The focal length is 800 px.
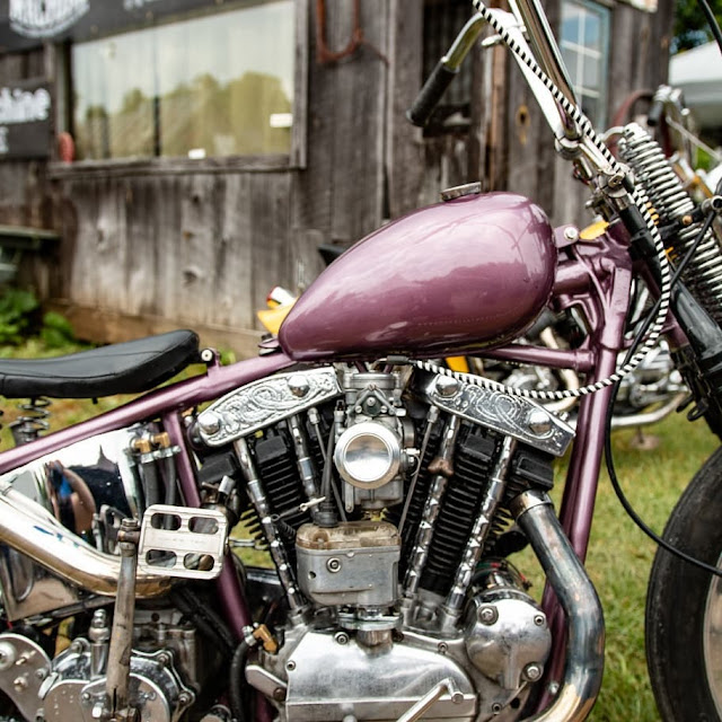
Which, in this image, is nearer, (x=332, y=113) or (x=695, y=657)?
(x=695, y=657)

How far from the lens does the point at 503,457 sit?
5.22 feet

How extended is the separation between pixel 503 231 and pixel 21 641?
1290 mm

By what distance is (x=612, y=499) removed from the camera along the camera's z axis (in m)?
3.64

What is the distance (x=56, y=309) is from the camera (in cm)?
673

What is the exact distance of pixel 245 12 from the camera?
5.24 meters

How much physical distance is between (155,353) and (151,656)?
0.63m

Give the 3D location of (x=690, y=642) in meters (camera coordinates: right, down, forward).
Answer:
(0.70, 0.59, 1.70)

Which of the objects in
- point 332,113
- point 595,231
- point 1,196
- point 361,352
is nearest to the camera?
point 361,352

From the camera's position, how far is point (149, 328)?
5.95 metres

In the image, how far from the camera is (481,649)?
5.12 feet

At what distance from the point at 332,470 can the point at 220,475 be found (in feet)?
0.75

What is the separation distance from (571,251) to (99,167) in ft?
17.4

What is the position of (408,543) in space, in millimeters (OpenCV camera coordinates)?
(99, 376, 1655)

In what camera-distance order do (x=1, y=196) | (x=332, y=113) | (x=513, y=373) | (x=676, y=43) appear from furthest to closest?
1. (x=676, y=43)
2. (x=1, y=196)
3. (x=332, y=113)
4. (x=513, y=373)

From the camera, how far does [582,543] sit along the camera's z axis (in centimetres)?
165

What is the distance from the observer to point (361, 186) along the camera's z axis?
472 cm

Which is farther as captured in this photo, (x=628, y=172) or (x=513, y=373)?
(x=513, y=373)

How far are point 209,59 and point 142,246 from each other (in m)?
1.42

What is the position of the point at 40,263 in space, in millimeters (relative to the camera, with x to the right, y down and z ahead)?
(-2758, -839, 6902)

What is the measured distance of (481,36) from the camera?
14.9ft

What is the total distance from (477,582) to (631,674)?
95 cm
